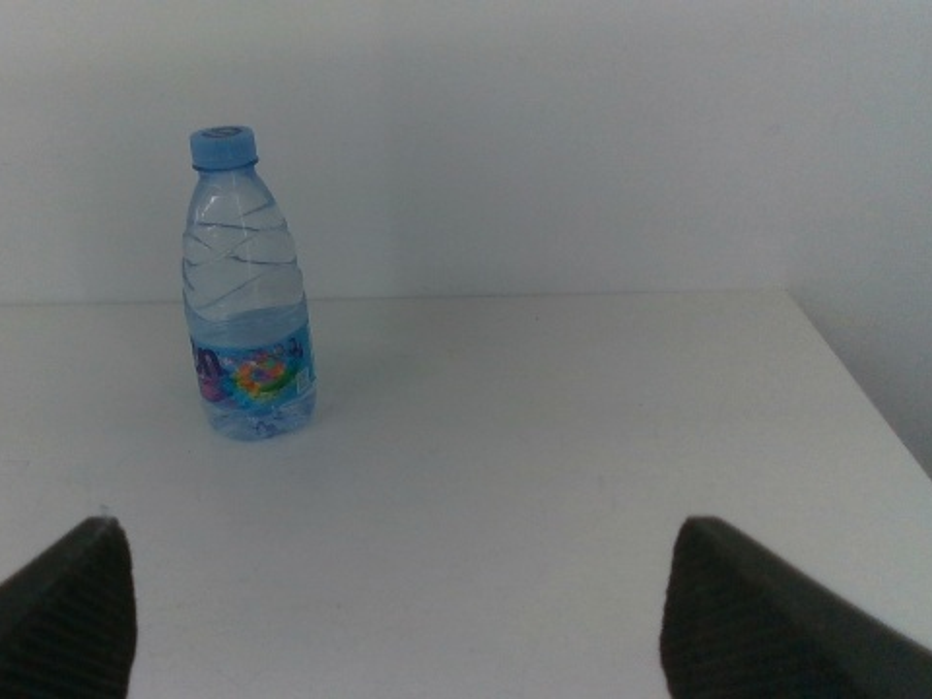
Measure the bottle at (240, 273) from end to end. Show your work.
Physical size ≈ 16.4 cm
Endpoints: (215, 129), (268, 435)
Size in the image = √((268 - 215)² + (435 - 129)²) = 311 px
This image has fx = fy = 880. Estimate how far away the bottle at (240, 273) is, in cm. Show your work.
Depth = focal length × physical size / size in the image = 880 × 16.4 / 311 = 46.4 cm
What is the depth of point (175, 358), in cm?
59.2
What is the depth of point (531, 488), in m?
0.432
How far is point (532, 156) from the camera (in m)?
0.598
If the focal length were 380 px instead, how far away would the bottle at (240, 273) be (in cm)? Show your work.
Depth = focal length × physical size / size in the image = 380 × 16.4 / 311 = 20.0 cm
